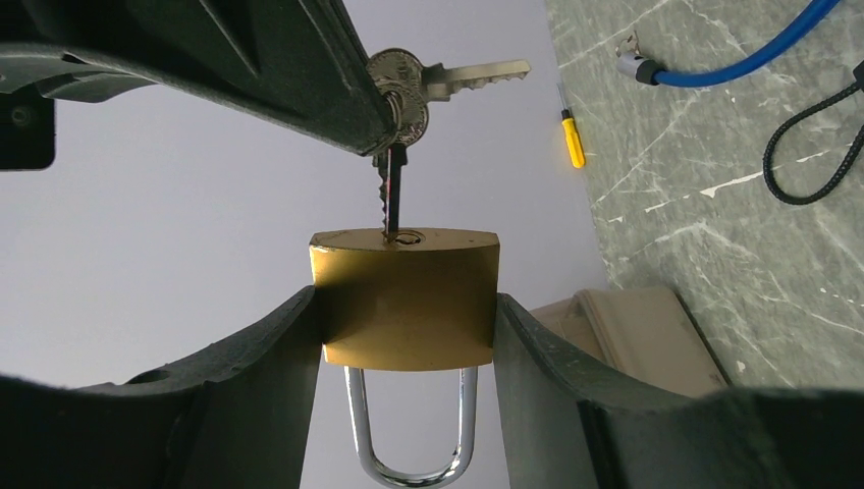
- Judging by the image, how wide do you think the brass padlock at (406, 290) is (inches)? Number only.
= 2.2
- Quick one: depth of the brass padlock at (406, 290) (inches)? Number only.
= 5.0
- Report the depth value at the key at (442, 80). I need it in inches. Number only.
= 4.9
